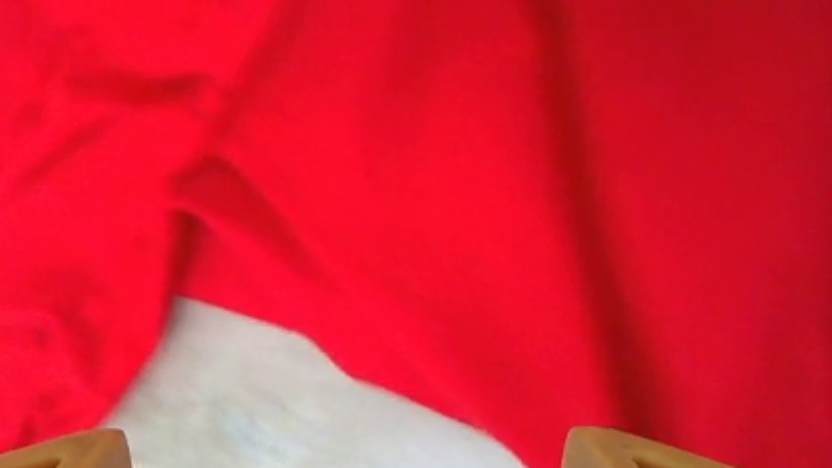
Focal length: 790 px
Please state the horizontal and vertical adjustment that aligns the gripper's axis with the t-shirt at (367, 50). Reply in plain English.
You'd go 0.4 cm to the right and 1.0 cm up.
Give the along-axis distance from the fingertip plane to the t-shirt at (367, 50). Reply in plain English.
Estimated 13.4 cm.
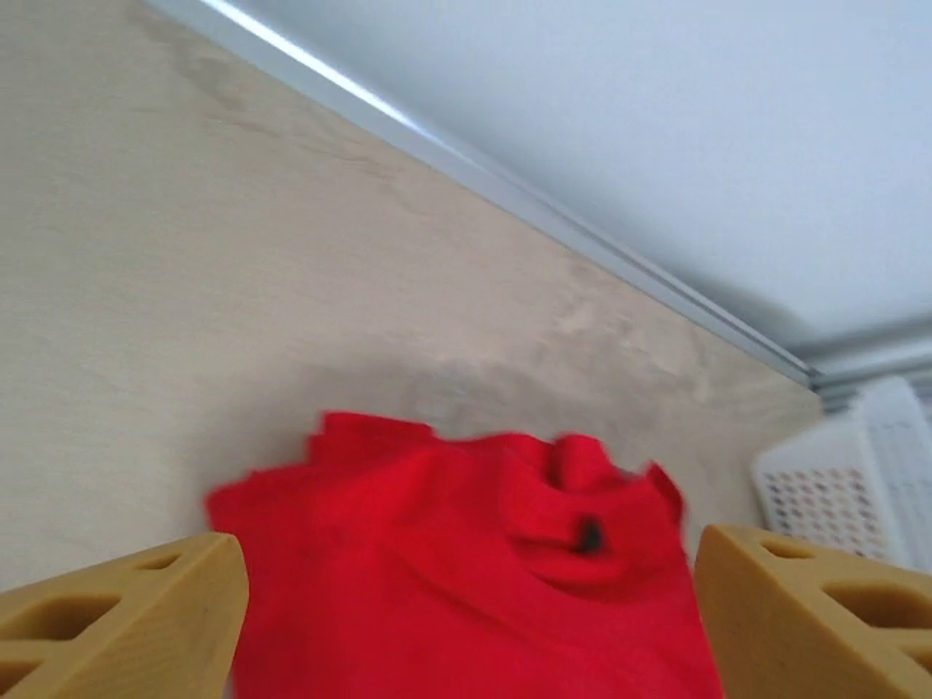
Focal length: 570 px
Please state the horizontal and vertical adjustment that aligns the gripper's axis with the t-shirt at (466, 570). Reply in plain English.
You'd go 0.1 cm to the right and 9.9 cm down.
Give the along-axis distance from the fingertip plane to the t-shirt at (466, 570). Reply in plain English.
Estimated 8.7 cm.
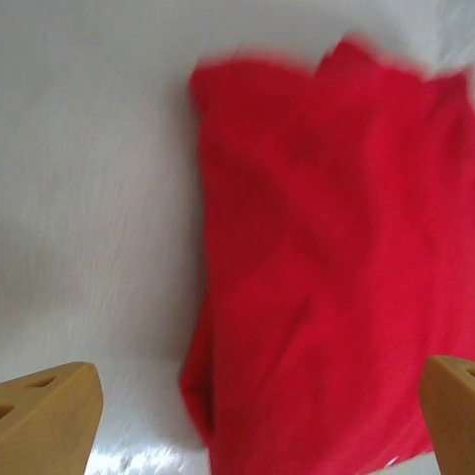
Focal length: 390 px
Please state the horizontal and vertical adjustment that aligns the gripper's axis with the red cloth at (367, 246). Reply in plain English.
You'd go 3.6 cm to the right and 1.4 cm up.
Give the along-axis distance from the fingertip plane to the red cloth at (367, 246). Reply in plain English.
Estimated 4.1 cm.
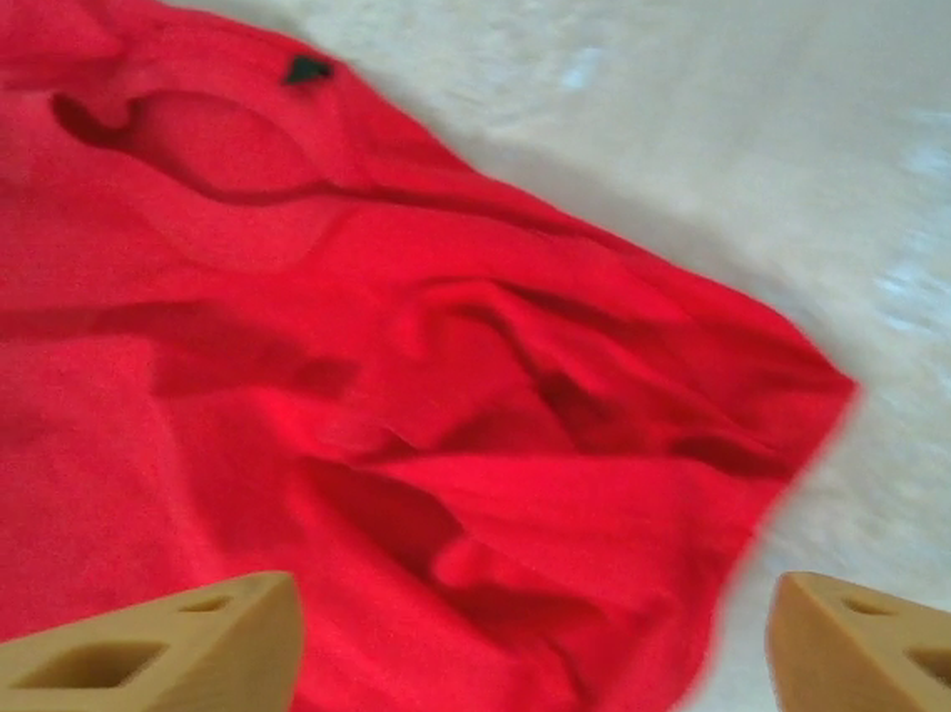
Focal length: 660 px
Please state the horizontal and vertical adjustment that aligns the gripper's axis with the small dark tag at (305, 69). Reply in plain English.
You'd go 8.8 cm to the left and 6.1 cm up.
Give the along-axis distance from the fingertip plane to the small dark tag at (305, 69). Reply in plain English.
Estimated 19.8 cm.
